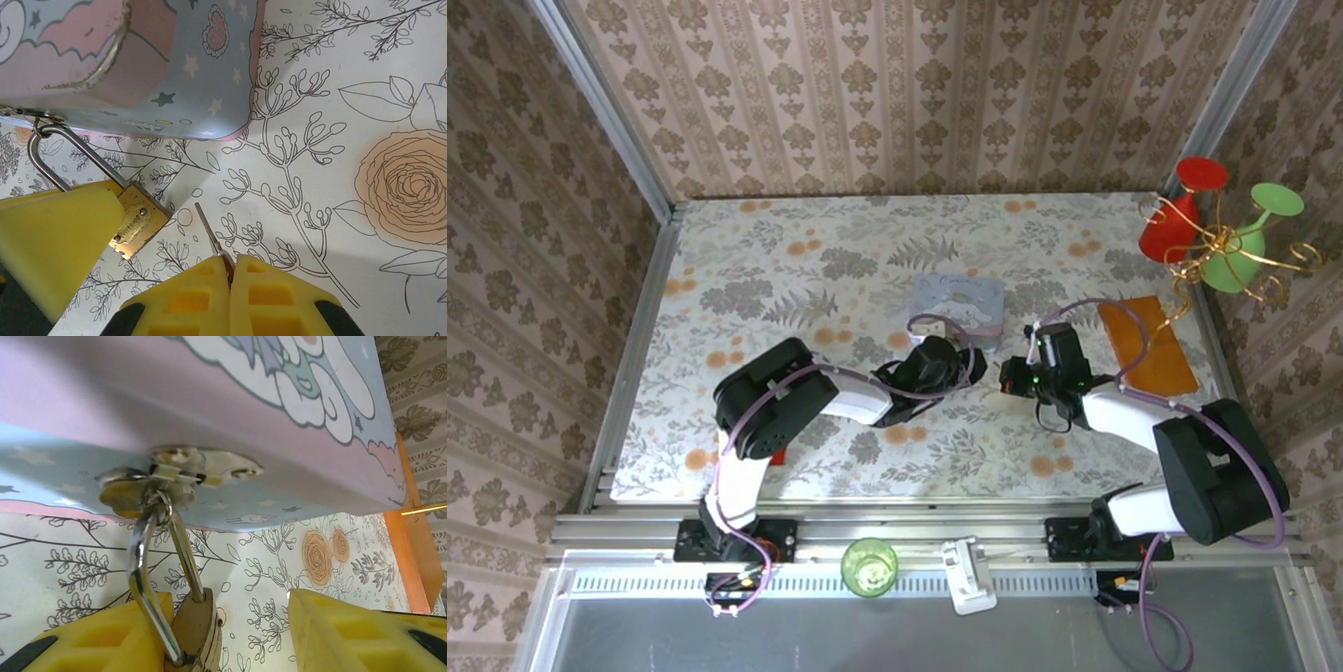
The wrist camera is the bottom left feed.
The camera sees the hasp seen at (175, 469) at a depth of 0.05 metres.
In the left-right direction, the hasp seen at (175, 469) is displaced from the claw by 0.01 metres to the left.
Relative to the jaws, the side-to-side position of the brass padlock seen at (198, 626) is 0.01 metres to the left.
